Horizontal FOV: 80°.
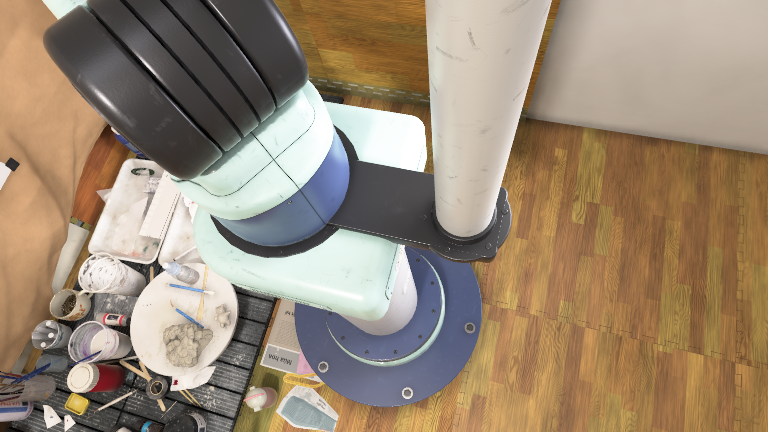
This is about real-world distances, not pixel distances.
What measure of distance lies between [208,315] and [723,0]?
1295 millimetres

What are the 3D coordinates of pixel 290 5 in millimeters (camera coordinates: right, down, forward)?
(-234, -527, 1154)

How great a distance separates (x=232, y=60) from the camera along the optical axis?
0.264m

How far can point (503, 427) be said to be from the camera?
1.082 m

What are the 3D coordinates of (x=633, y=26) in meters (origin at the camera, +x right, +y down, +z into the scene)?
(0.520, -0.395, 0.959)

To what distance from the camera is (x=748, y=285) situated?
3.685ft

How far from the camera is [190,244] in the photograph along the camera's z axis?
4.340 feet

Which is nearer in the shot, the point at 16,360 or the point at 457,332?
the point at 457,332

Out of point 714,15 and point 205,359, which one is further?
point 205,359

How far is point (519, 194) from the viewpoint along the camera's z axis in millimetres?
1277

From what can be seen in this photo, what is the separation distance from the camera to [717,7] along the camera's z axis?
87.0 cm

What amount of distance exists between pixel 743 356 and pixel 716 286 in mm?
166

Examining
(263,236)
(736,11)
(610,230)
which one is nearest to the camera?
(263,236)

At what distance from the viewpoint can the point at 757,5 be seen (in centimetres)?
84.6

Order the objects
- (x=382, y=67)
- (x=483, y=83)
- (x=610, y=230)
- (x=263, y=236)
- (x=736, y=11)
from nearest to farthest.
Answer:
1. (x=483, y=83)
2. (x=263, y=236)
3. (x=736, y=11)
4. (x=610, y=230)
5. (x=382, y=67)

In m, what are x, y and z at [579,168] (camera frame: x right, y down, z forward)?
(0.544, -0.132, 1.282)

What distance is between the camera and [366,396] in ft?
3.608

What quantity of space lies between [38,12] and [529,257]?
1.361m

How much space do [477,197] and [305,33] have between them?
106.5 cm

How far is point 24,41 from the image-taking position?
42.82 inches

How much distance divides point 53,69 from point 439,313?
1.125 metres

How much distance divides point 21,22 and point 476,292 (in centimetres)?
126.1

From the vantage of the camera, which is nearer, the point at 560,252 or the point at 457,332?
the point at 457,332
